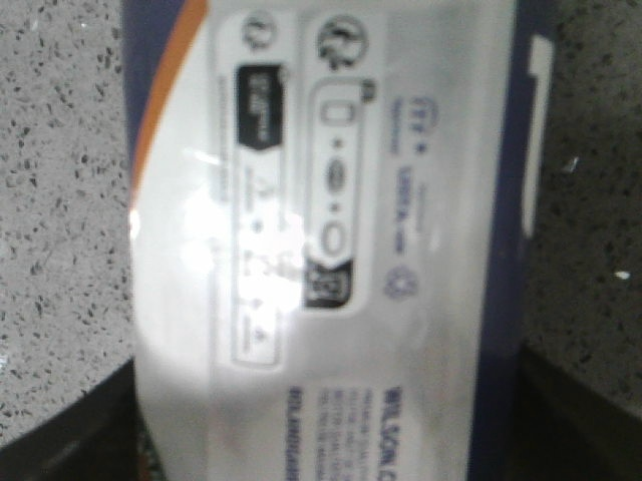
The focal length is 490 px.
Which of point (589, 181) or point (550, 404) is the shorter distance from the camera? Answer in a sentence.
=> Point (550, 404) is nearer the lens.
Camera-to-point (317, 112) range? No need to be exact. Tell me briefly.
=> 0.06 metres, roughly.
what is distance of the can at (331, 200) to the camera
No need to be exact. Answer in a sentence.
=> Its depth is about 0.06 metres.
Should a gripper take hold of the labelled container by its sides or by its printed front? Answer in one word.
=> Sides
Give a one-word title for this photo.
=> Container
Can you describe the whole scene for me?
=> A container with a white, dark blue and orange label fills the middle of the view, with small icons and blurry printed text on it. Behind it is a grey speckled surface, which is darker on the right. Dark, out-of-focus shapes, probably the gripper's fingers, show at the lower left and lower right.
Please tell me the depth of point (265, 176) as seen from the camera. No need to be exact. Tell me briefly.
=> 0.06 metres or so.
